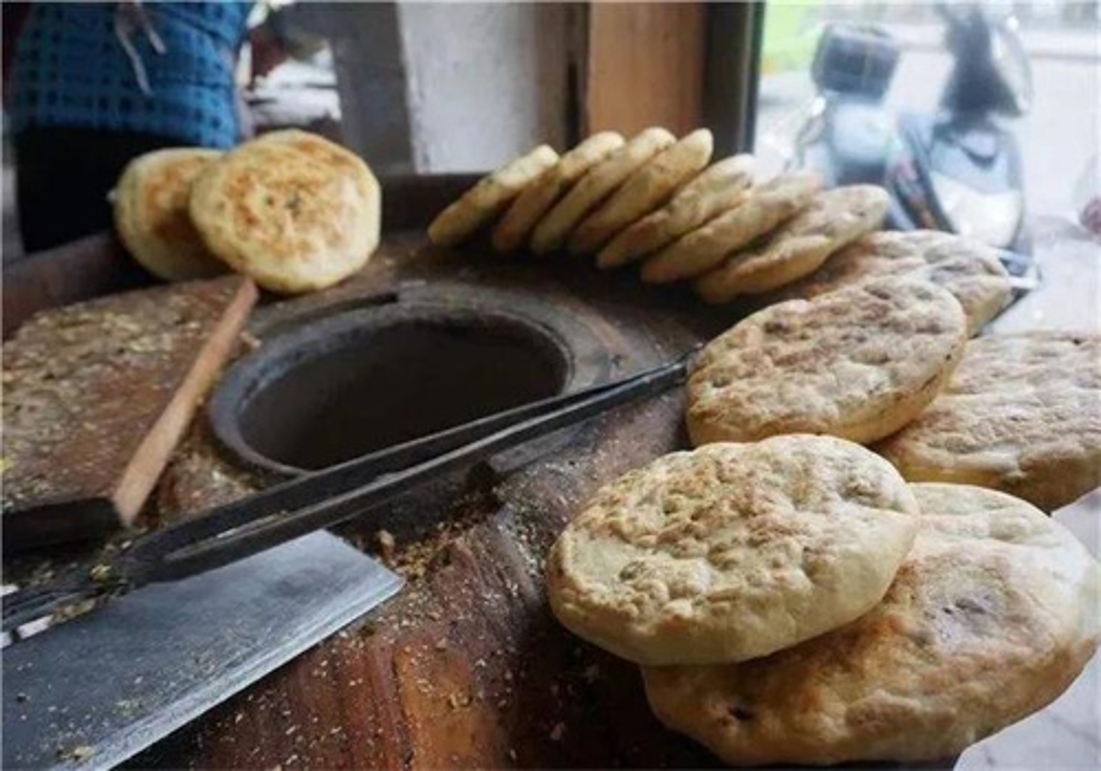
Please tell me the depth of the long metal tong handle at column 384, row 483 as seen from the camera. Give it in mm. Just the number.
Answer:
556
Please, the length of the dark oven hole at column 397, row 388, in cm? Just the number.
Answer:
18.6
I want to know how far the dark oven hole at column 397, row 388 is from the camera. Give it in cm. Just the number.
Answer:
78.7
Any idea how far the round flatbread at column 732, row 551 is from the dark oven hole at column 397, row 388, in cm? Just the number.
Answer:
34.7
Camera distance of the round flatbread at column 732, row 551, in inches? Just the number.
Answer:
19.0
